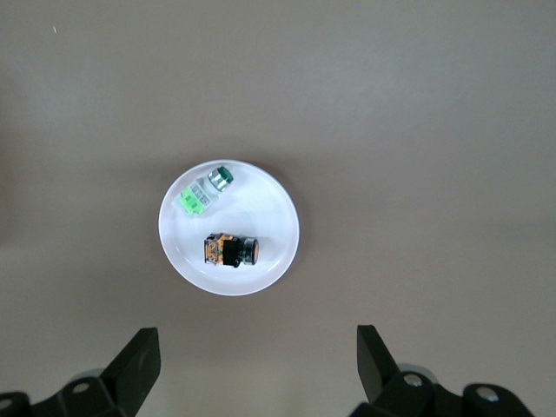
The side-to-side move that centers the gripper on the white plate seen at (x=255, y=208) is 1.8 centimeters to the left.
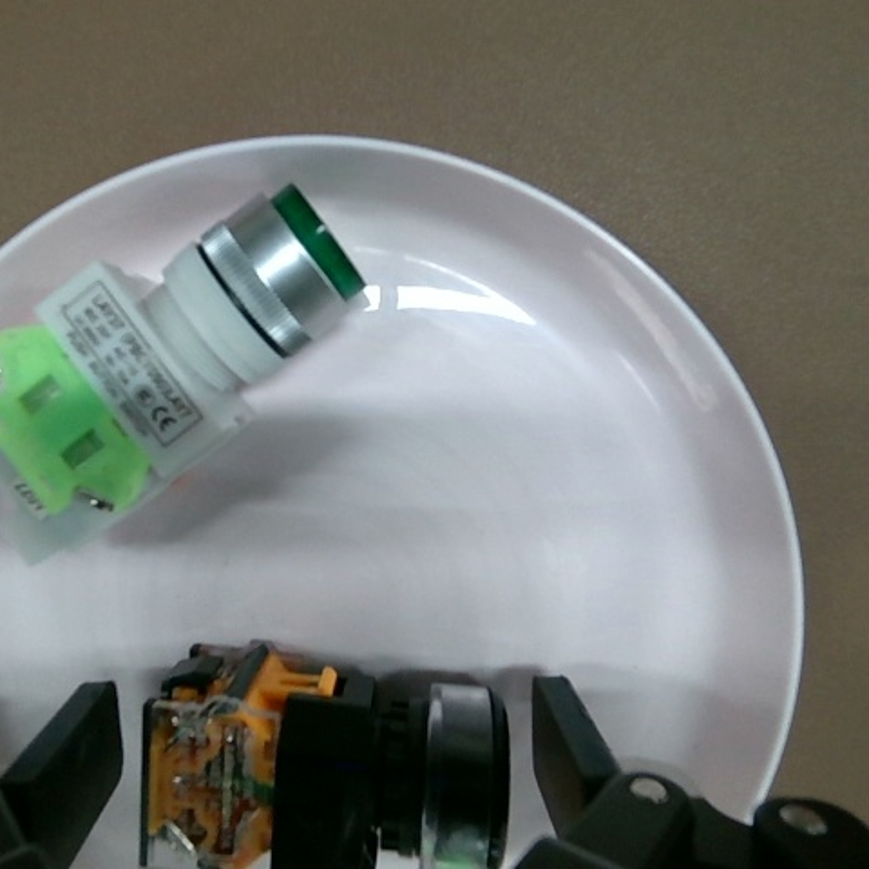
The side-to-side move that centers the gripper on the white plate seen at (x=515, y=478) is 4.0 centimeters to the right.
